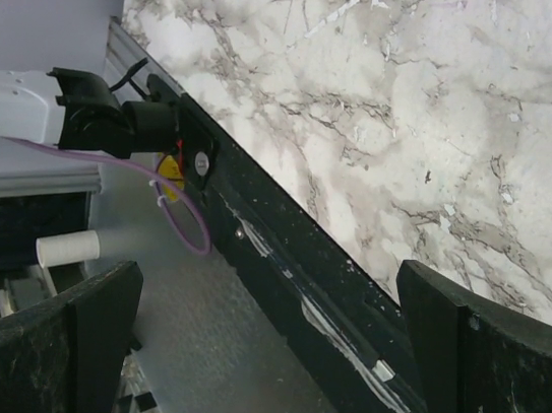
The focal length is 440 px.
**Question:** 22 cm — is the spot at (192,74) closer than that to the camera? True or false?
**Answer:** False

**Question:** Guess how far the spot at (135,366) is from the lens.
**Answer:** 80.5 cm

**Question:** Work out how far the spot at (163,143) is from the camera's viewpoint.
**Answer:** 53.9 cm

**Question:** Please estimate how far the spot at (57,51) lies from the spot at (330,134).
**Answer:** 56.6 cm

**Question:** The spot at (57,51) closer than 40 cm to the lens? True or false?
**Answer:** False

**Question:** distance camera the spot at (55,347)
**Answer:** 9.4 cm

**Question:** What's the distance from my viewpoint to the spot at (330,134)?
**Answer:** 35.8 cm

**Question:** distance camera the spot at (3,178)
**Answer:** 76.3 cm

